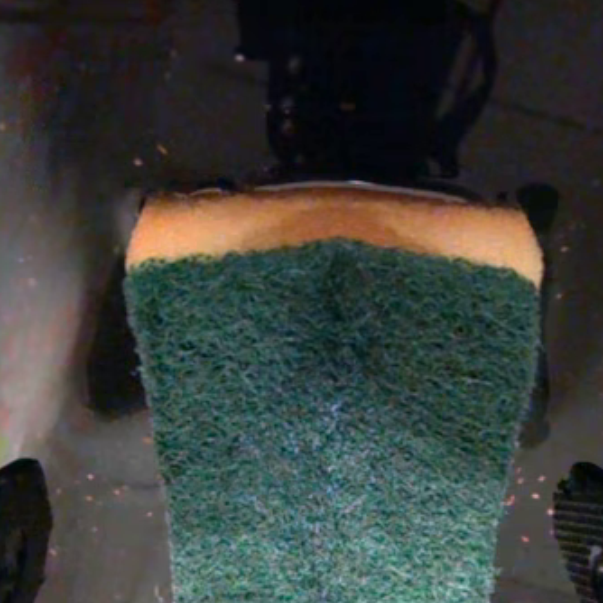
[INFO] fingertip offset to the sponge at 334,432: 4 millimetres right, 20 millimetres up and 9 millimetres back
